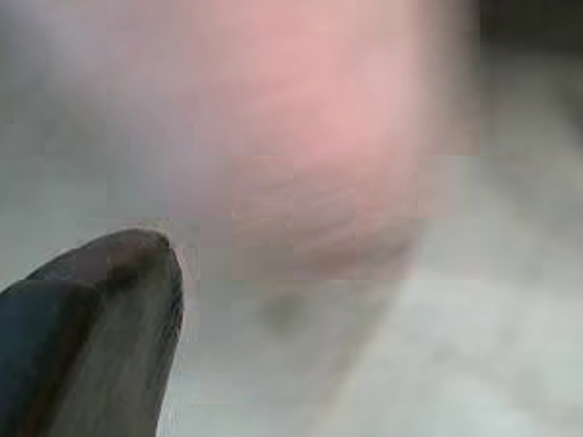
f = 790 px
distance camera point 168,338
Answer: 0.099 meters.
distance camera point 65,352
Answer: 0.066 meters.
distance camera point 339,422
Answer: 0.726 meters.
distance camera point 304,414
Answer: 0.727 meters.
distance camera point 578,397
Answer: 0.751 meters.
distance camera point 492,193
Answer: 0.822 meters.
